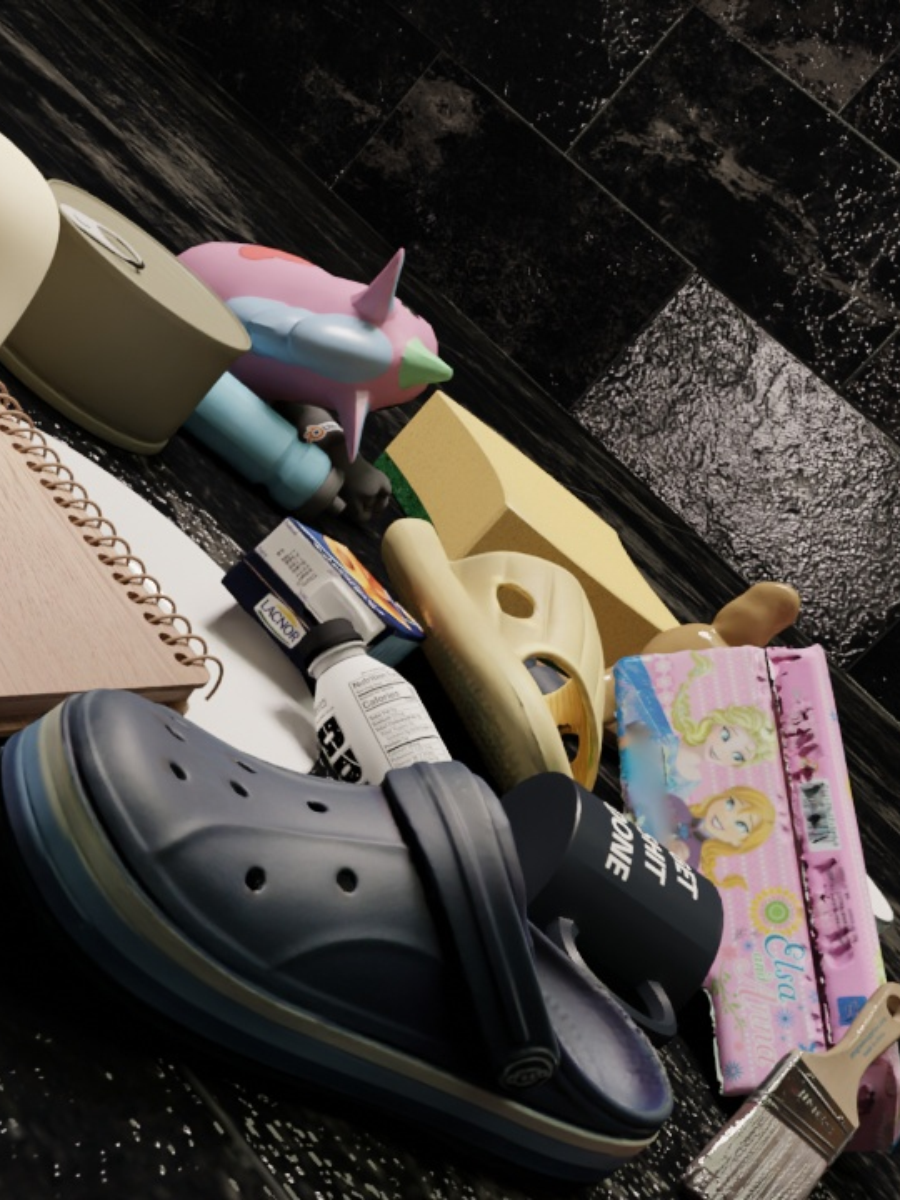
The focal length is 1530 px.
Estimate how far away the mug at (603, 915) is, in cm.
56.9
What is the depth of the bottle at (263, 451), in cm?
86.6
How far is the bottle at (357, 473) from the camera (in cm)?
97.9
